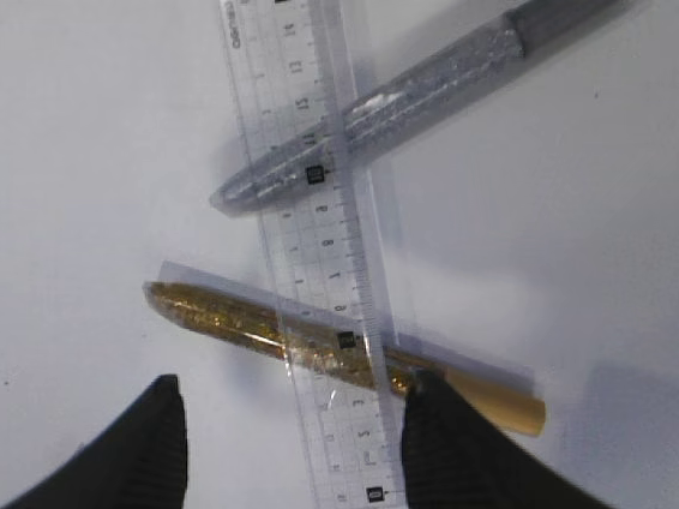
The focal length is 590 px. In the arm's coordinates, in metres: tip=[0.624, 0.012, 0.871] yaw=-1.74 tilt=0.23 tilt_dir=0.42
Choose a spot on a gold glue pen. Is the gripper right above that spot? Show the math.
Gold glue pen: at (236, 322)
Spot straight below the gripper: (316, 295)
Offset right in the picture ≈ -0.025 m
Offset up in the picture ≈ -0.007 m
Picture right, in the arm's axes = (cos(yaw), sin(yaw)) = (cos(-1.74), sin(-1.74)) = (-0.168, -0.986)
Picture up, in the arm's axes = (-sin(yaw), cos(yaw)) = (0.986, -0.168)
Move = offset right × picture right + offset up × picture up = -0.025 × (-0.168, -0.986) + (-0.007) × (0.986, -0.168) = (-0.003, 0.026) m
New position = tip + move = (0.624, 0.012) + (-0.003, 0.026) = (0.621, 0.038) m
Distance to move = √((-0.003)² + 0.026²) = 0.026 m
Lined up (within 0.02 m)? 0.026 ≥ 0.02, so no
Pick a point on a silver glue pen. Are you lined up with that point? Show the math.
Silver glue pen: at (415, 101)
Spot straight below the gripper: (316, 295)
Offset right in the picture ≈ 0.027 m
Offset up in the picture ≈ 0.059 m
Picture right, in the arm's axes = (cos(yaw), sin(yaw)) = (cos(-1.74), sin(-1.74)) = (-0.168, -0.986)
Picture up, in the arm's axes = (-sin(yaw), cos(yaw)) = (0.986, -0.168)
Move = offset right × picture right + offset up × picture up = 0.027 × (-0.168, -0.986) + 0.059 × (0.986, -0.168) = (0.054, -0.037) m
New position = tip + move = (0.624, 0.012) + (0.054, -0.037) = (0.678, -0.025) m
Distance to move = √(0.054² + (-0.037)²) = 0.065 m
Lined up (within 0.02 m)? 0.065 ≥ 0.02, so no
